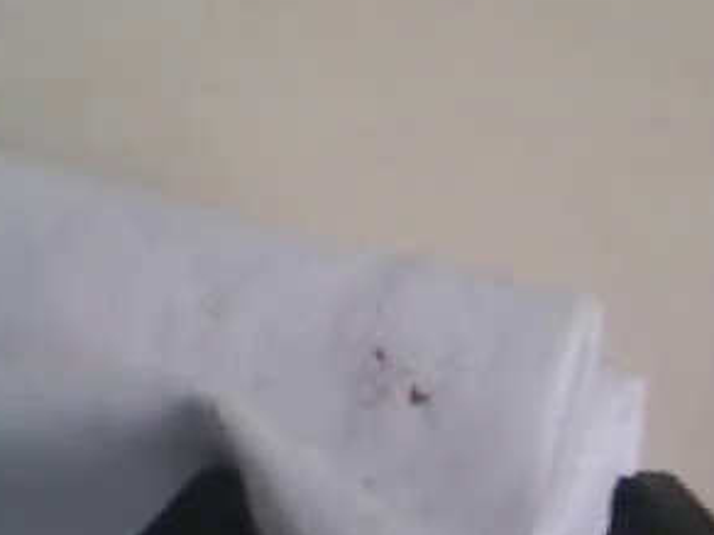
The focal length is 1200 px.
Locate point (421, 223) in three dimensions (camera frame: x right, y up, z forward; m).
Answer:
(0.010, 0.007, 0.186)

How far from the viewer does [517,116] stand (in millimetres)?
185

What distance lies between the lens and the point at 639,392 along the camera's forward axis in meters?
0.17

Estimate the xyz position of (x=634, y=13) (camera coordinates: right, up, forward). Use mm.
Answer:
(43, 39, 183)

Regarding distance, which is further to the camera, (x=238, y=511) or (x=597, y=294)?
(x=597, y=294)

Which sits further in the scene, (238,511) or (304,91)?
(304,91)

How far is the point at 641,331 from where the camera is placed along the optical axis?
0.575ft

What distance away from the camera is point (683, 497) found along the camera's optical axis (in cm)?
11.0

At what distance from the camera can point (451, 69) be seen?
189 millimetres

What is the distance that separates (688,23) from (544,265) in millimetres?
43

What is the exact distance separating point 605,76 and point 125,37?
0.08m

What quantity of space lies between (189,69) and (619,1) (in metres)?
0.07

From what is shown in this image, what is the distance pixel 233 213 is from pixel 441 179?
0.03m

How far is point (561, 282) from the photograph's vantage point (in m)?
0.18

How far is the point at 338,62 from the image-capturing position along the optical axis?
19.4 cm

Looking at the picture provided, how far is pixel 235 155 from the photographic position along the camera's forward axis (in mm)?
195

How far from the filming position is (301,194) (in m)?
0.19

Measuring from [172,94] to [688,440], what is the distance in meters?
0.10

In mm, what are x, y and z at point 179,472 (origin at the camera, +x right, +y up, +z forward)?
(-23, -27, 161)

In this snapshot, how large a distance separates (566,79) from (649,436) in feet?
0.18
